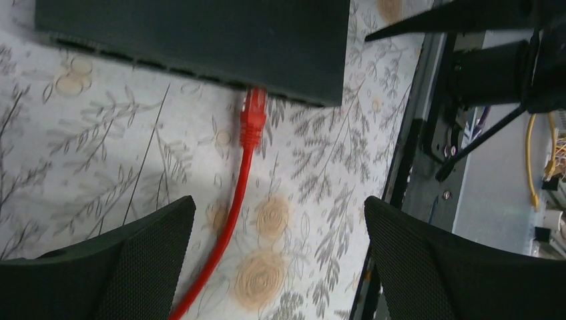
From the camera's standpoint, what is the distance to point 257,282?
0.628 feet

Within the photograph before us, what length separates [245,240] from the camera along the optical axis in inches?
7.24

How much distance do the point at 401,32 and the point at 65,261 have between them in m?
0.196

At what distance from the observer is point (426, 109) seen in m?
0.304

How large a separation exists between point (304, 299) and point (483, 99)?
0.891 ft

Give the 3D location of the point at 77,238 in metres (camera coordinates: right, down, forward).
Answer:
(-0.095, 0.035, 0.131)

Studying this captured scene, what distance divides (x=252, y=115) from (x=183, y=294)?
109mm

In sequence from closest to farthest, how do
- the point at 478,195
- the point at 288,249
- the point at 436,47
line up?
the point at 288,249 → the point at 436,47 → the point at 478,195

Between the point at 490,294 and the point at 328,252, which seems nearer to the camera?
the point at 490,294

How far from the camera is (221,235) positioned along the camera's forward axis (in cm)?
17.0

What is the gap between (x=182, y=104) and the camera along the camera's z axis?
156 millimetres

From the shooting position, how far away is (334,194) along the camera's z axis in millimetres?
231

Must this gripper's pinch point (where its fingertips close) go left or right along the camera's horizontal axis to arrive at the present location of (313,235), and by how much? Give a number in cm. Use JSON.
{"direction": "right", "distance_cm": 2.4}

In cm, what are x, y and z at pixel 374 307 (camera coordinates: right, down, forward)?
(8.7, 13.9, 27.4)

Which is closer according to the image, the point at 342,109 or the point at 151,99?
the point at 151,99

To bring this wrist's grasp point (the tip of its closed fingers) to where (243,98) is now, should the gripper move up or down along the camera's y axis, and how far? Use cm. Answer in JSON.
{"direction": "up", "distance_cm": 5.9}

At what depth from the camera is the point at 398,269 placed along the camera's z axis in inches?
4.19

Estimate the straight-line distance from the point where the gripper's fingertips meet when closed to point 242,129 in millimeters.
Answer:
48

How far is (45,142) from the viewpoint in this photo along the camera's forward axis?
12.2 centimetres

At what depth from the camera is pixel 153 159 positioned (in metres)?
0.149

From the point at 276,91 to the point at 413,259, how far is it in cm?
11.1

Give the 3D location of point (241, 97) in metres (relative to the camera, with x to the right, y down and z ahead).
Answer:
(-0.026, -0.041, 0.176)

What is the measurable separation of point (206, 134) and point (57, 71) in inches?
2.83

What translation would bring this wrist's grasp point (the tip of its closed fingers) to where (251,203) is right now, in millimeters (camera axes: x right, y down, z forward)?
(-19, 7, 36)

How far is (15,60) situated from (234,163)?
4.25 inches

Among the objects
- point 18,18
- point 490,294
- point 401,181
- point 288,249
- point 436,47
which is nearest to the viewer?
point 490,294
